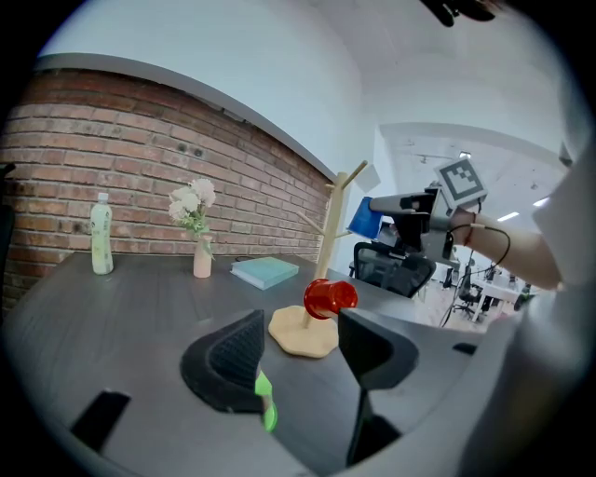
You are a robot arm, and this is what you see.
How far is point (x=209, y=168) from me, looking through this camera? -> The camera is 518 mm from point (x=209, y=168).
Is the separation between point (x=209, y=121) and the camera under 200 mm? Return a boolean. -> False
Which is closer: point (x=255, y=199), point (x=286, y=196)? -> Point (x=255, y=199) is nearer.
